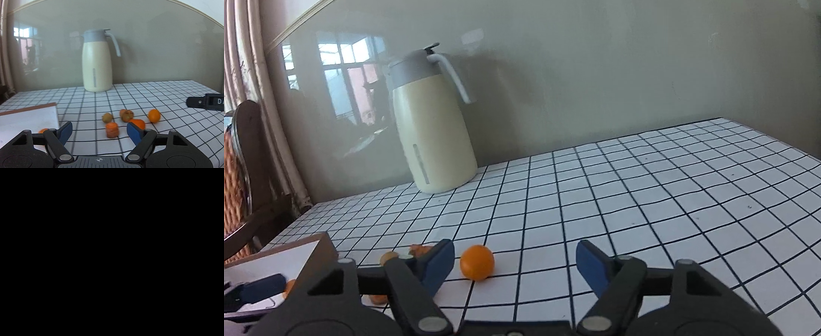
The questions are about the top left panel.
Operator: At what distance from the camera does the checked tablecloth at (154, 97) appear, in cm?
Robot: About 41.5 centimeters
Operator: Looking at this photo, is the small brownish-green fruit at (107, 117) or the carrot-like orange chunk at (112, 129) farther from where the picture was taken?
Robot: The small brownish-green fruit
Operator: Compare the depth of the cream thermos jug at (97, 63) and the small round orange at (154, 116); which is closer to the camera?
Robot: The small round orange
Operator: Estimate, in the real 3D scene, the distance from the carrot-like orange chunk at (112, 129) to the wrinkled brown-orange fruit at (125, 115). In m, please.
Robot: About 0.061 meters
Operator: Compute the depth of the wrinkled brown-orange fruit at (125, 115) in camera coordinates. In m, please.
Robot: About 0.275 meters
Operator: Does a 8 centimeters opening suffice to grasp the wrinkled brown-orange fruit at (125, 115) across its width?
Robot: Yes
